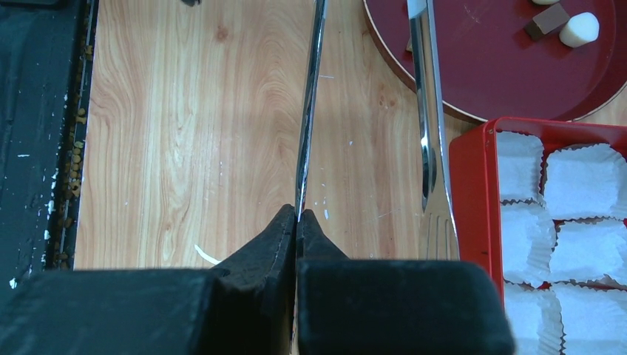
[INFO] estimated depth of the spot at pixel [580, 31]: 315 millimeters
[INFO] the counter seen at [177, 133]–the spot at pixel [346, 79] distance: 166 millimeters
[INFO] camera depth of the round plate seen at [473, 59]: 321 millimeters
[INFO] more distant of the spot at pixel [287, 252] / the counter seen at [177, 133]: The counter seen at [177, 133]
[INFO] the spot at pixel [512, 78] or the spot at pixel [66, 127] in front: The spot at pixel [66, 127]
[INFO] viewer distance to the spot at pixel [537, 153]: 297 millimeters
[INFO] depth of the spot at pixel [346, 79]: 309 millimeters
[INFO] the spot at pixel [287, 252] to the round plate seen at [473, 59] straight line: 320 millimeters
